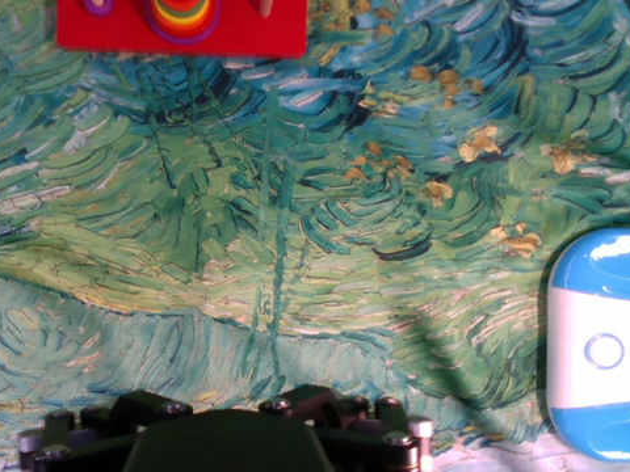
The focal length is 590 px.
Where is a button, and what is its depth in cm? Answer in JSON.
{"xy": [605, 348], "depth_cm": 42.8}
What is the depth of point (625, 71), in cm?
45.2
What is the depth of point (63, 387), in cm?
44.5
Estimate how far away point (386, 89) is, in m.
0.449
